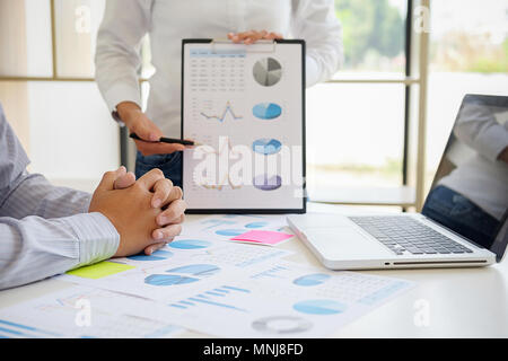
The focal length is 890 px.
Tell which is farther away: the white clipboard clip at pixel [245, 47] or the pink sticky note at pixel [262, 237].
white clipboard clip

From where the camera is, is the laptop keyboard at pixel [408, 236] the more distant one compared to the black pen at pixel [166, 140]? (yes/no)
No

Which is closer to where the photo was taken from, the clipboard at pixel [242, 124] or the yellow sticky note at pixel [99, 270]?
yellow sticky note

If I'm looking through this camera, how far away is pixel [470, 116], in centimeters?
141.6

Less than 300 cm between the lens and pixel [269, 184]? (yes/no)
Yes

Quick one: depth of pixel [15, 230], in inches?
47.0

